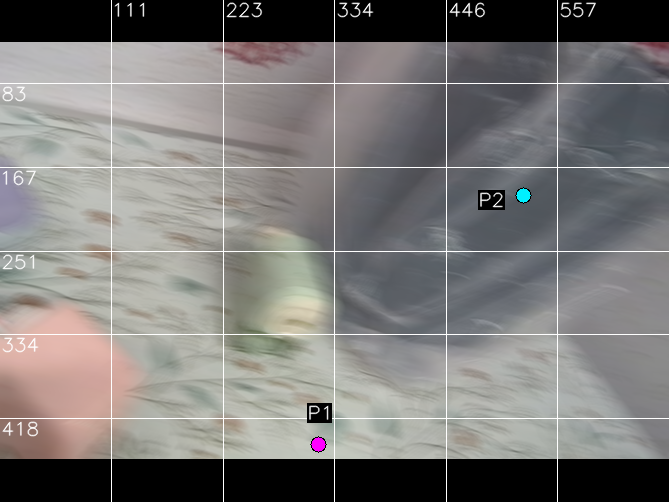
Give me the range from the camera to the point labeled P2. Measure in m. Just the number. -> 0.332
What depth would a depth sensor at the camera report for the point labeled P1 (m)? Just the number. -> 0.355
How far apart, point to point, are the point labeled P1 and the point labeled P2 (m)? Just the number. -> 0.219
